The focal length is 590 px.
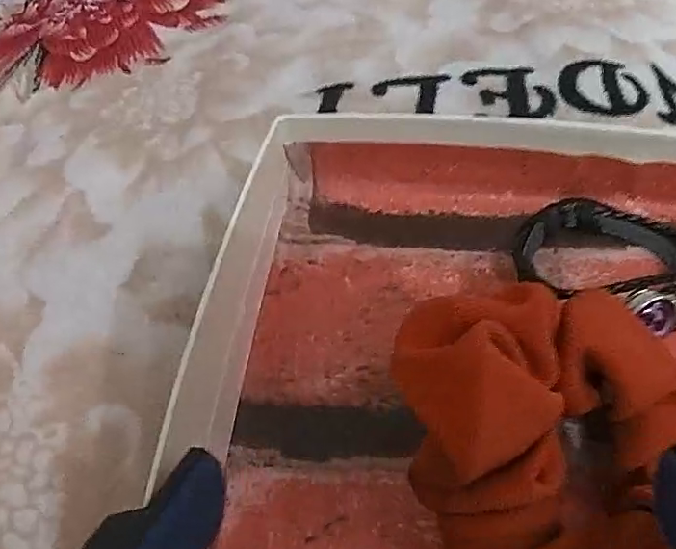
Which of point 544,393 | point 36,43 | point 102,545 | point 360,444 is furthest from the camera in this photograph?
point 36,43

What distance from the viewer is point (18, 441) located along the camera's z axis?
0.569 ft

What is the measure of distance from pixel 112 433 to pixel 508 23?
0.29 meters

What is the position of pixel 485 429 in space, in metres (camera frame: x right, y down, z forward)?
(0.029, 0.031, 0.115)

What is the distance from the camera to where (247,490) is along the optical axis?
15.5 centimetres

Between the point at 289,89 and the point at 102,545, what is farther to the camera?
the point at 289,89

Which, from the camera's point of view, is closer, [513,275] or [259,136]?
[513,275]

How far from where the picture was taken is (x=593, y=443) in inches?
5.87

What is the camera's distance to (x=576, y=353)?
128mm

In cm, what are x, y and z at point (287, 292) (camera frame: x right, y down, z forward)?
(-1.7, 0.6, 19.9)

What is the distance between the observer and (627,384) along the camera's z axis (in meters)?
0.13

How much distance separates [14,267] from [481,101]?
22.2cm

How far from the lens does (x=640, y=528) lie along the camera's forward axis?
10.5 centimetres

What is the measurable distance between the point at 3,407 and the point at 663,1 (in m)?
0.43

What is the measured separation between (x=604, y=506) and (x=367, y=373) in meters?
0.08

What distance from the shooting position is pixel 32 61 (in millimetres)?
367

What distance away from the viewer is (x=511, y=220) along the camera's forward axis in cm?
21.0
